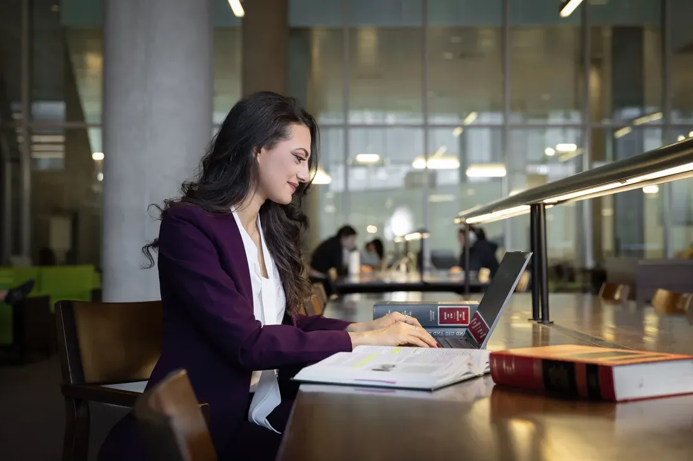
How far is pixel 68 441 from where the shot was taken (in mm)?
1840

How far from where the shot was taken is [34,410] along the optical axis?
164 inches

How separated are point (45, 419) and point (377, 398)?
3.53 m

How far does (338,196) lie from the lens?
1078 centimetres

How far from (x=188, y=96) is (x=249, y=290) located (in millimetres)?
2316

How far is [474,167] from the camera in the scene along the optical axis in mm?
10758

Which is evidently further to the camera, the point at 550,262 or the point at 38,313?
the point at 550,262

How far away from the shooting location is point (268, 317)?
5.63 feet

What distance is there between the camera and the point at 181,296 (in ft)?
4.89

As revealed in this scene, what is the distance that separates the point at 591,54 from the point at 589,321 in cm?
973

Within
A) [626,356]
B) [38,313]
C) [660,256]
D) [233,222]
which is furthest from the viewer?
[660,256]

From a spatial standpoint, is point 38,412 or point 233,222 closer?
point 233,222

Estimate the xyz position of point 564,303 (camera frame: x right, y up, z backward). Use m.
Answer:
(0.98, -0.33, -3.01)

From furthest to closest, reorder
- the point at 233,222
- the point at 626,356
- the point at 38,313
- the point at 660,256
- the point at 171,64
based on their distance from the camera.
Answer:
the point at 660,256 > the point at 38,313 > the point at 171,64 > the point at 233,222 > the point at 626,356

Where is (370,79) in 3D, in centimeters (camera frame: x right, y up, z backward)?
(40, 249, -1100)

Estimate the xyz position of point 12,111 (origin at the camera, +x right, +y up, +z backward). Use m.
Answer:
(-5.34, 1.92, -10.70)

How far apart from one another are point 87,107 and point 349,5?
456cm

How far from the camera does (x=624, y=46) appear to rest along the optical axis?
35.7ft

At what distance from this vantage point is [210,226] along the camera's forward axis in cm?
158

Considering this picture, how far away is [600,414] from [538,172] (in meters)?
10.2

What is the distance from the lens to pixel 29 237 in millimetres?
10562

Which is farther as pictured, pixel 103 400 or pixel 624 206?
pixel 624 206

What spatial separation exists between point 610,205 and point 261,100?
9.80m
